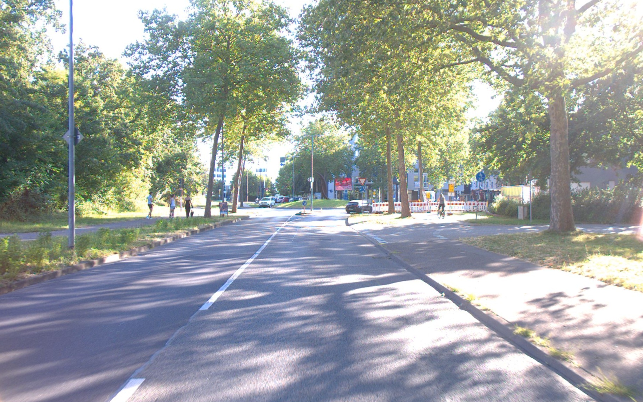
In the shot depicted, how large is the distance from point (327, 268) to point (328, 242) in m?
7.46

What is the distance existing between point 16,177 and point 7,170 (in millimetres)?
755

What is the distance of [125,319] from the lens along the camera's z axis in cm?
708

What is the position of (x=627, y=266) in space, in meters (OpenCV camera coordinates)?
(6.14, 1.26, 11.36)

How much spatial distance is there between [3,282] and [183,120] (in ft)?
104

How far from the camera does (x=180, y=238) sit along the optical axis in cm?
2227

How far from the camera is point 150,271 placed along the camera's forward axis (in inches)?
458

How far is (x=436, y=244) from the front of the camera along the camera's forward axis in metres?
18.7

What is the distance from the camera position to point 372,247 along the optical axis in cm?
1867

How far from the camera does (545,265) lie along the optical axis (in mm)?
12519

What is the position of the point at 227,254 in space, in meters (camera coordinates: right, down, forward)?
(-2.55, 1.39, 15.35)

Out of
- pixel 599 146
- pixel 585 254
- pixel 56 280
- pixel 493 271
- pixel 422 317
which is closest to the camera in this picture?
pixel 422 317

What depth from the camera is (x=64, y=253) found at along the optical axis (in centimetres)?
1370

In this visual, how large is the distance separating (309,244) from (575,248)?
8.28 m

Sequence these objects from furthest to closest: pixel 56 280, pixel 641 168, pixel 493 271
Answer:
pixel 641 168, pixel 493 271, pixel 56 280

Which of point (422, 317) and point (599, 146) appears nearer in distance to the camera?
point (422, 317)

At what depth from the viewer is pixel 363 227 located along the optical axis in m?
30.8

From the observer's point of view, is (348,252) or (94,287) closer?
(94,287)

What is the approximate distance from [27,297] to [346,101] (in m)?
33.5

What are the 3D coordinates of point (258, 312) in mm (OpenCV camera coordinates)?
(-832, 1400, 7498)

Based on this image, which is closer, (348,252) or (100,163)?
(348,252)

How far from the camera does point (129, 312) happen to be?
7537 mm

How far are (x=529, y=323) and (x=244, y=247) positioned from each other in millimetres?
11814
